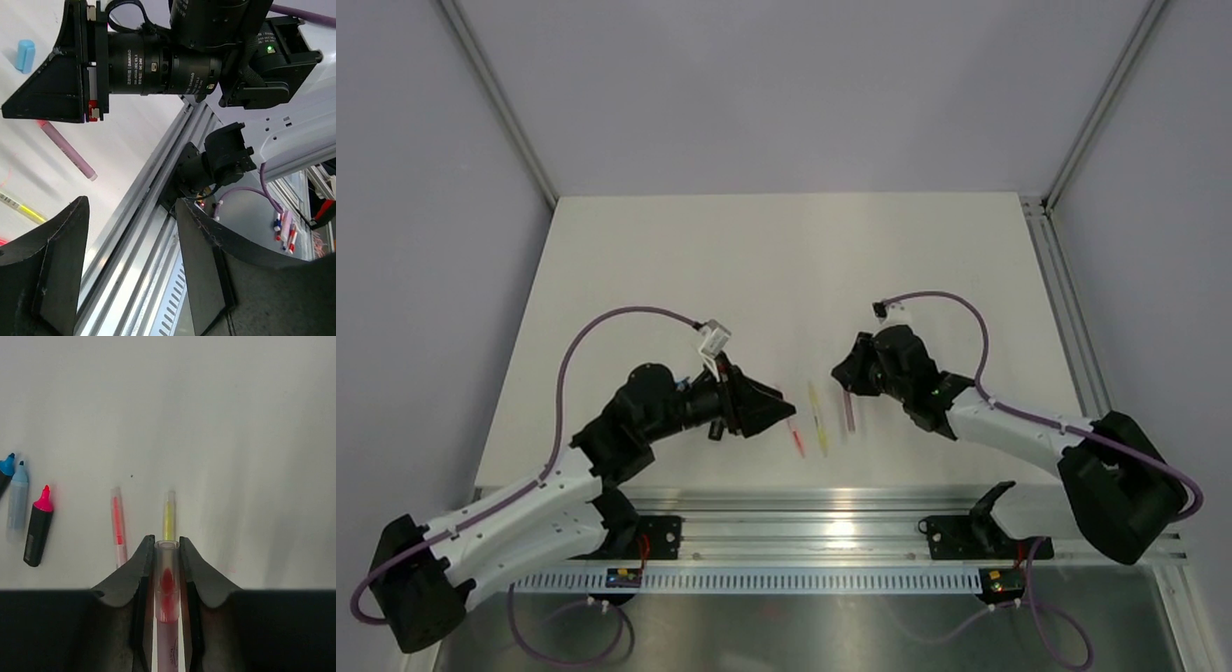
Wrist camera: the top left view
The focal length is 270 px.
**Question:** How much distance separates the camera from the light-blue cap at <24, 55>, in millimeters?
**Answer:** Approximately 378 mm.

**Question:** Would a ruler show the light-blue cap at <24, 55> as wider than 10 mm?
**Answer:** Yes

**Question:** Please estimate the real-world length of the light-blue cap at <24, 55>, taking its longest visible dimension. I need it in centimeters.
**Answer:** It's about 5 cm long.

